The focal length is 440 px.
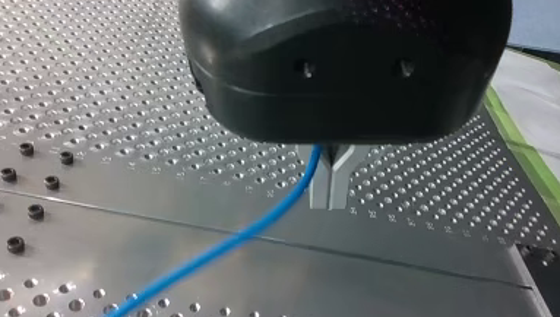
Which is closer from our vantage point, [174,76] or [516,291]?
[516,291]

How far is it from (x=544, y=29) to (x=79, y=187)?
1111mm

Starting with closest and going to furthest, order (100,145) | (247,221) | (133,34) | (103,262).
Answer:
(103,262) < (247,221) < (100,145) < (133,34)

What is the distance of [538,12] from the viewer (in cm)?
109.7

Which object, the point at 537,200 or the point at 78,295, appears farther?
the point at 537,200

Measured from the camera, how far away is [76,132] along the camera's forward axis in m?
0.390

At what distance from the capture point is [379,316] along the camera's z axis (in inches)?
12.78

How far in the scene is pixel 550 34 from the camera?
105.0 centimetres

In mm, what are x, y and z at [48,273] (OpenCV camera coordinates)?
(-145, 73, 283)

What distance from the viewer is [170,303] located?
0.948ft

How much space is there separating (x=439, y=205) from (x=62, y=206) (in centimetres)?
34.6

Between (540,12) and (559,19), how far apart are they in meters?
0.050

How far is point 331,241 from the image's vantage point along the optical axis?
1.219ft

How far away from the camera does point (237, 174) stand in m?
0.406

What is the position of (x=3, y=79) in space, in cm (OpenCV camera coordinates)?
(-25.2, -7.2, 41.8)

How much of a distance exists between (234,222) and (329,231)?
83 mm

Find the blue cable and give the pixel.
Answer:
(222, 246)

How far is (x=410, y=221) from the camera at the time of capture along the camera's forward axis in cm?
42.1
